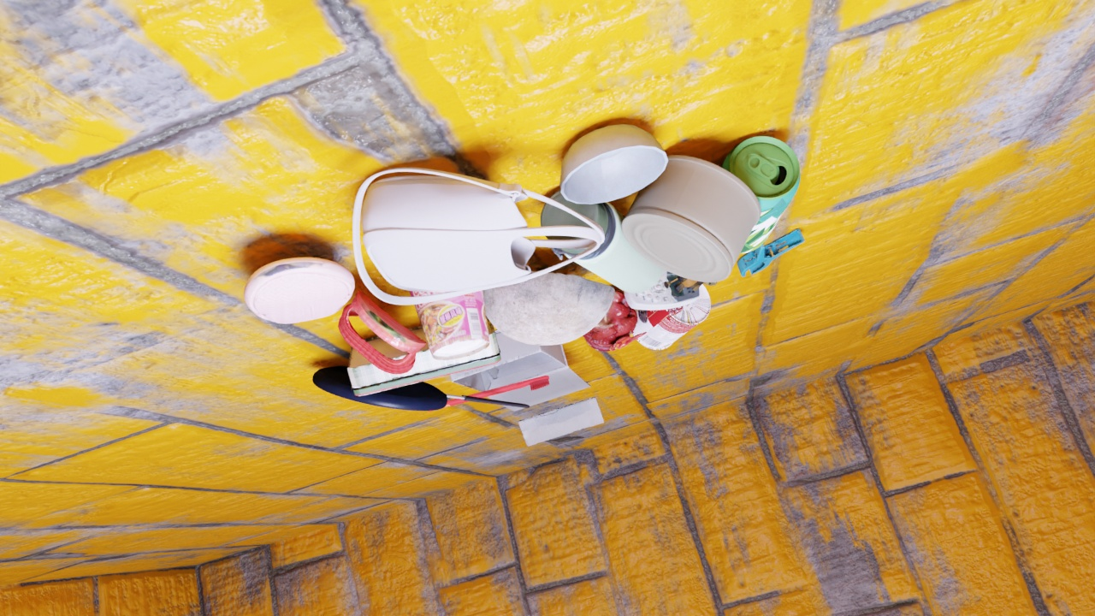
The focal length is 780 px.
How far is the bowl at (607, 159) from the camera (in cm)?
75.6
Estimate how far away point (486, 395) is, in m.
1.292
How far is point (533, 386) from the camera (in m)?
1.353
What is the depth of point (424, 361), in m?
1.061
